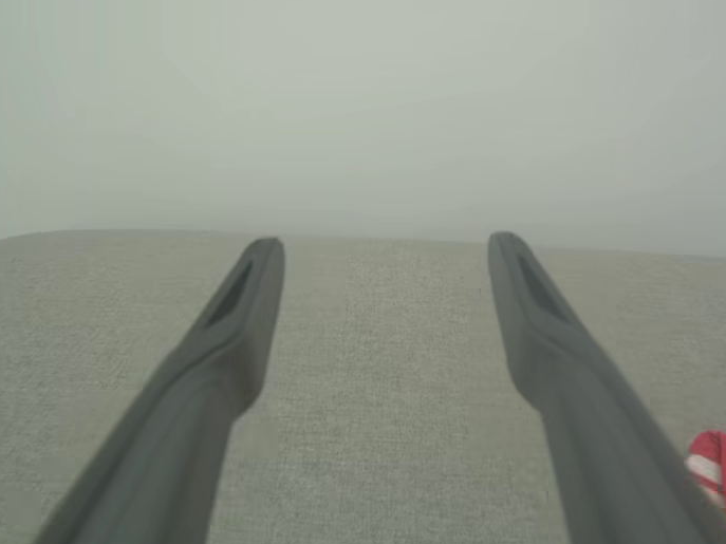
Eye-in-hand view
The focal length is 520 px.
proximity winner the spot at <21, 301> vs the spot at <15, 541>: the spot at <15, 541>
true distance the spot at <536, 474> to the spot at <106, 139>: 22.7 in
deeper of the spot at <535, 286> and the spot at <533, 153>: the spot at <533, 153>
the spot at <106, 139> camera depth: 23.9 in
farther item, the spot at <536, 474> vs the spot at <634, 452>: the spot at <536, 474>
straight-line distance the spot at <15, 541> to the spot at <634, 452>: 9.9 in
